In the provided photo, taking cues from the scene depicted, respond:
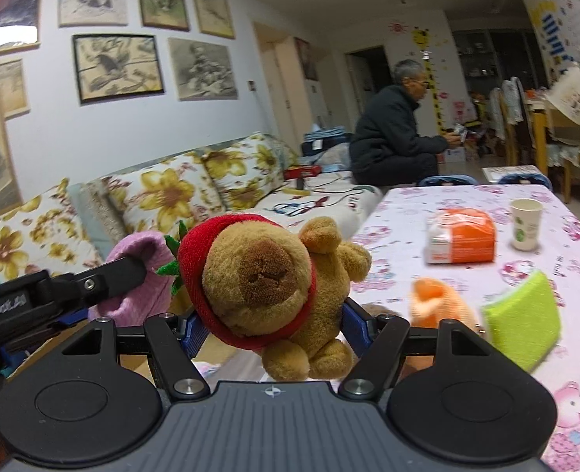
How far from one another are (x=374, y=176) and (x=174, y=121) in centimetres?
101.8

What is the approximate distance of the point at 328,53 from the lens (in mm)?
3244

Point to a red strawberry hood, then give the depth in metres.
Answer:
[194, 281], 0.086 metres

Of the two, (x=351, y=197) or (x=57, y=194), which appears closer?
(x=57, y=194)

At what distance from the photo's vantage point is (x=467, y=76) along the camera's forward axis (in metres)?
2.972

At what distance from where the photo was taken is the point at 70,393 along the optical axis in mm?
42

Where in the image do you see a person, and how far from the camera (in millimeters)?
[393, 128], 1189 millimeters

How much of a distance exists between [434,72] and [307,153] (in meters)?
2.516

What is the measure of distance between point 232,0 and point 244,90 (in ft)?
2.701

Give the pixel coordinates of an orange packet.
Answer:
(459,236)

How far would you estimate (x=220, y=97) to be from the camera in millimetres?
1574

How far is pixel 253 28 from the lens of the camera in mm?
1858

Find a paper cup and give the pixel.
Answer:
(525, 228)

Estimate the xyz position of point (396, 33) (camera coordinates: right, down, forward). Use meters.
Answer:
(1.408, -2.582, 2.857)

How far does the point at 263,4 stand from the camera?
1.996 m

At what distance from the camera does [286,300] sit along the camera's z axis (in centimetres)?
9.2

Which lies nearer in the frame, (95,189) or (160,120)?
(95,189)

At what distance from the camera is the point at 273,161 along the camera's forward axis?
4.880 ft

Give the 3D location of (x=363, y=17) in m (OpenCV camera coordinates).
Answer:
(0.950, -2.698, 2.765)

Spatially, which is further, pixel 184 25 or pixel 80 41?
pixel 184 25

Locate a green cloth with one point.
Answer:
(522, 320)

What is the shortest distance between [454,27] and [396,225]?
409.4cm

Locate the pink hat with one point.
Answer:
[150,295]
